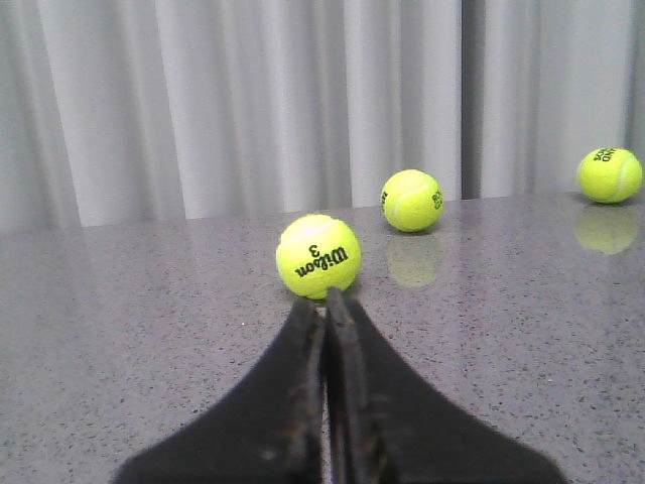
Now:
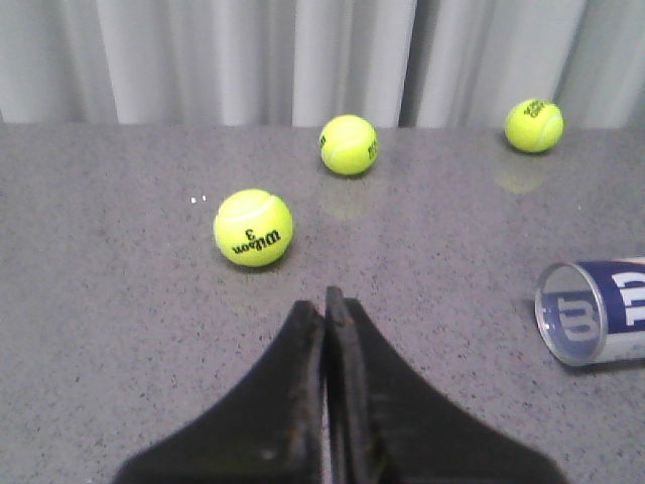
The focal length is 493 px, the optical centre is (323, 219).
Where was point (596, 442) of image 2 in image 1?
out of view
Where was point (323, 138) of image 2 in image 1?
[384, 194]
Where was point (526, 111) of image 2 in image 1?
[596, 157]
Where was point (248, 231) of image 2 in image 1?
[312, 247]
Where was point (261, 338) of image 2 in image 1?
hidden
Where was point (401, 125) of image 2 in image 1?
[464, 199]
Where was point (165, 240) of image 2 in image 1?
[226, 288]
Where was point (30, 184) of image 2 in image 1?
[98, 261]
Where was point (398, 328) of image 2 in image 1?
[499, 341]
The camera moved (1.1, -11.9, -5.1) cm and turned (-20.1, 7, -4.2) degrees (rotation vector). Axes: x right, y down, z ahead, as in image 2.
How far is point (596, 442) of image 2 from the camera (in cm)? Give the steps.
Same point in image 1: out of view, so can't triangulate
Depth by eye ≈ 32.3 cm
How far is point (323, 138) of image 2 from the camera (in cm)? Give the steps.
Same point in image 1: (384, 194)
Lens distortion: small
Without the rotation = (384, 194) rotated by (20.1, -7, 4.2) degrees = (334, 13)
Parallax in y = 13 - 138 = -125 px
Pixels from centre = 13 - 219 = -206 px
Depth = (focal length · move down - pixels from centre · move ahead) / parallax = (493 · (-11.9) - (-206) · (-5.1)) / (-125) = (-5866.7 - 1050.6) / (-125) = -6917.3 / (-125) = 55.3 cm
